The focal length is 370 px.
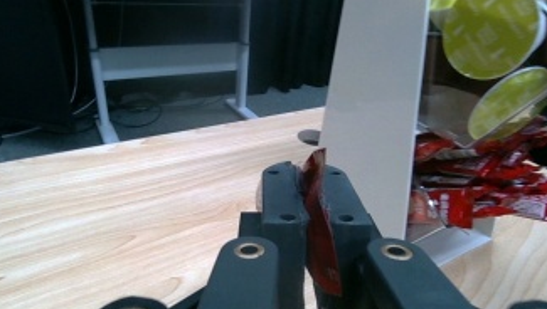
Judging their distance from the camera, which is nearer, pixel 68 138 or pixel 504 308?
pixel 504 308

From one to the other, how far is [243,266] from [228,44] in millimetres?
1933

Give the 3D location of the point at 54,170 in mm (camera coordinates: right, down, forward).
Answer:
(-233, 17, 379)

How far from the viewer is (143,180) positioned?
38.3 centimetres

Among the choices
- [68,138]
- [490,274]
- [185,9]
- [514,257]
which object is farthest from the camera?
[185,9]

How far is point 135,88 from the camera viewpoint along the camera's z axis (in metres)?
1.992

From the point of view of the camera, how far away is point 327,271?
0.079 m

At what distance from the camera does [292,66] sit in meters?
2.434

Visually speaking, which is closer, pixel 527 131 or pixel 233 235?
pixel 527 131

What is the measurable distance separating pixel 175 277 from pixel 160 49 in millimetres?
1587

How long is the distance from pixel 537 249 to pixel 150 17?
1759mm

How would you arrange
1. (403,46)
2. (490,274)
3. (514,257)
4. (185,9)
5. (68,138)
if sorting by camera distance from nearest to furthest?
(403,46)
(490,274)
(514,257)
(68,138)
(185,9)

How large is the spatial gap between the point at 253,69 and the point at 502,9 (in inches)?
84.71

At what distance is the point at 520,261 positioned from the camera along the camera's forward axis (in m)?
0.344

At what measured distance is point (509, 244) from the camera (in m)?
0.363

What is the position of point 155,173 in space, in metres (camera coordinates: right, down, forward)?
(-0.130, 0.022, 0.398)

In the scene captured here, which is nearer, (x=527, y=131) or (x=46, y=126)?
(x=527, y=131)

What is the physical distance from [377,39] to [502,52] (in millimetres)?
84

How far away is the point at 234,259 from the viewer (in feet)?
0.221

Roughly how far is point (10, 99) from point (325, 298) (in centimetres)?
166.9

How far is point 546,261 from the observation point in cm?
34.8

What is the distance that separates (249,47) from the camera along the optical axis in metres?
2.201

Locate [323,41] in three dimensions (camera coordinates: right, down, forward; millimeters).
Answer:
(331, -748, 2454)
